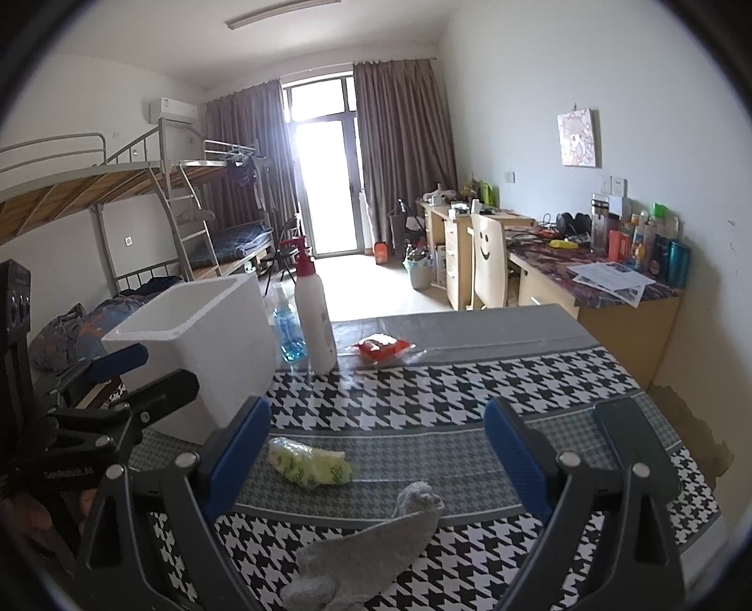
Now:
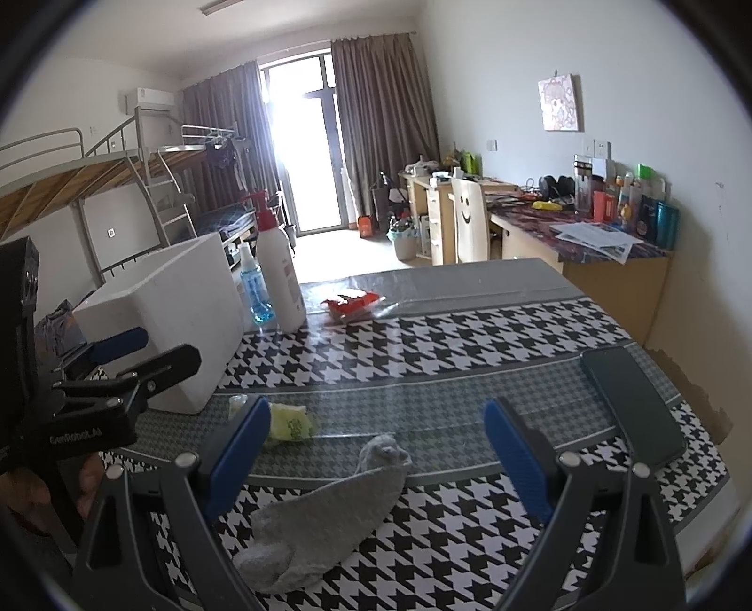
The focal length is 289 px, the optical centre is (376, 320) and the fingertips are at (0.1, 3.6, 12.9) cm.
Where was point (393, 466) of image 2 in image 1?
[429, 510]
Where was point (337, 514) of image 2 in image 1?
[378, 551]
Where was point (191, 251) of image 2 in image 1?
[230, 294]
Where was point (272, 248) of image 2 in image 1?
[310, 295]
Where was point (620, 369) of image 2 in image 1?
[628, 418]
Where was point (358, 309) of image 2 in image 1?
[390, 356]
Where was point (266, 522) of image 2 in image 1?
[312, 558]
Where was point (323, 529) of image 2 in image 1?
[365, 564]
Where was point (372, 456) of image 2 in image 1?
[410, 501]
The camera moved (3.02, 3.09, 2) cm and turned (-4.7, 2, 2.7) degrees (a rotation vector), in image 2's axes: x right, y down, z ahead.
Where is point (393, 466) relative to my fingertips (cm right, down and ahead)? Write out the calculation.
Match in image 1: (429, 510)
Lens distortion: too large to triangulate
Depth by eye: about 18.4 cm
Right of the camera: about 1.2 cm
Down from the camera: about 10.2 cm
From the fingertips = (right, down, depth) - fingertips = (1.2, 10.2, 18.4) - (0.1, 3.6, 12.9) = (1.1, 6.6, 5.5) cm
If I closed now, would that point be between the fingertips? no
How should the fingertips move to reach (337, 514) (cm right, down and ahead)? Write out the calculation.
Match in image 1: (378, 551)
Lens distortion: too large to triangulate
Depth by eye: about 16.2 cm
Right of the camera: about -2.6 cm
Down from the camera: about 13.2 cm
From the fingertips = (right, down, depth) - fingertips = (-2.6, 13.2, 16.2) - (0.1, 3.6, 12.9) = (-2.7, 9.6, 3.3) cm
If I closed now, would that point be between the fingertips? no
